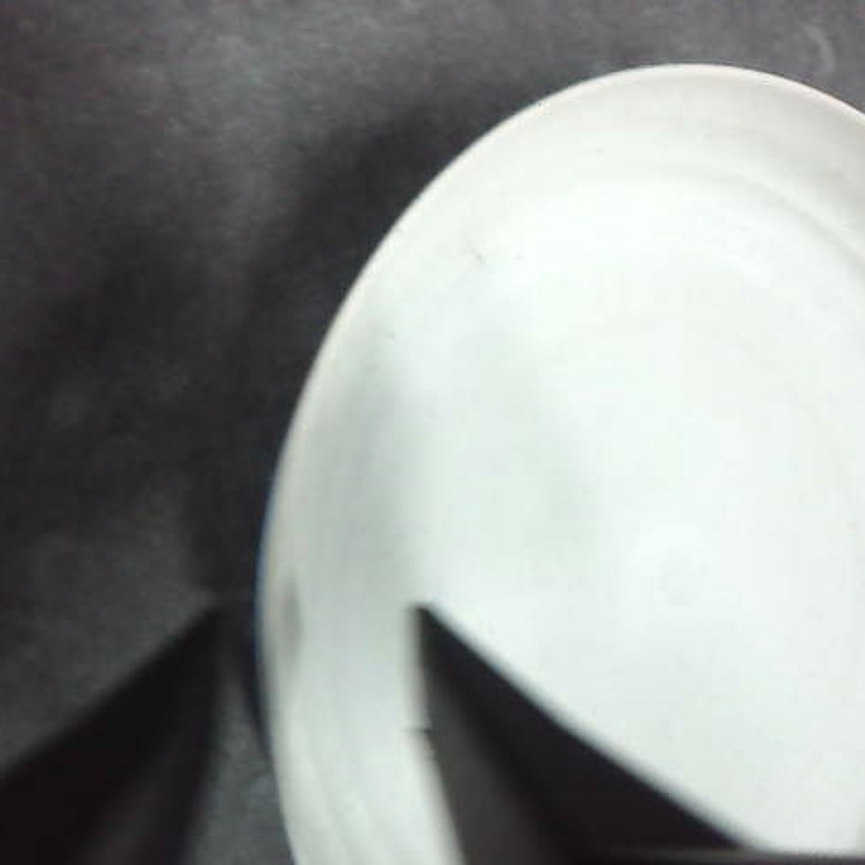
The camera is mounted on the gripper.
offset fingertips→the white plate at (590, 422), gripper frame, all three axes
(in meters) It needs 0.059 m to the right, 0.009 m up and 0.067 m forward.
